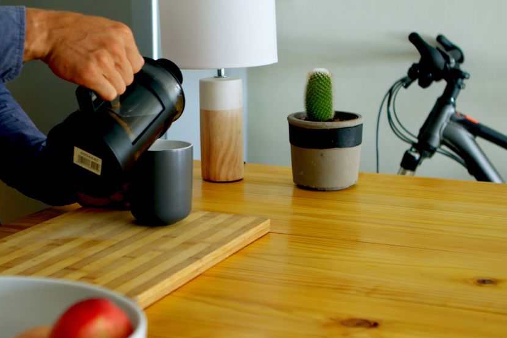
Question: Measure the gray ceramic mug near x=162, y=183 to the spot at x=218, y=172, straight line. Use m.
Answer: 0.32

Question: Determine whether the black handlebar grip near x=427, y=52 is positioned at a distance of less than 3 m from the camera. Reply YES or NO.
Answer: YES

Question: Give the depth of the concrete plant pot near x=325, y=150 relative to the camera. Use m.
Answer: 1.39

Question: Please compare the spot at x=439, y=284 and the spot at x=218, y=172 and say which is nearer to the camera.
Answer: spot at x=439, y=284

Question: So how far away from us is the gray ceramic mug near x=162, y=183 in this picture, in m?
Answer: 1.16

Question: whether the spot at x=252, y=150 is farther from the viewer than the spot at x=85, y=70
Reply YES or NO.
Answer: YES

